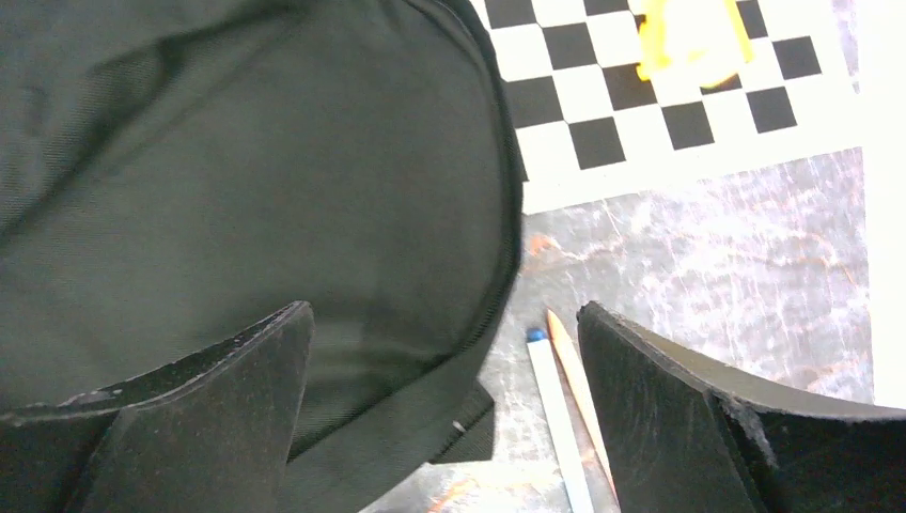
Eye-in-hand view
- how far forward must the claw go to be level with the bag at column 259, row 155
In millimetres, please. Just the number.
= 102
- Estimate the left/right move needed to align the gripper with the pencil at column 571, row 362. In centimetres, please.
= right 7.8
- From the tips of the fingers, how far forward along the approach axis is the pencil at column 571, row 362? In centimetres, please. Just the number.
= 5.3
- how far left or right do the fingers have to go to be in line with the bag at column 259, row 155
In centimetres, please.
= left 9.3
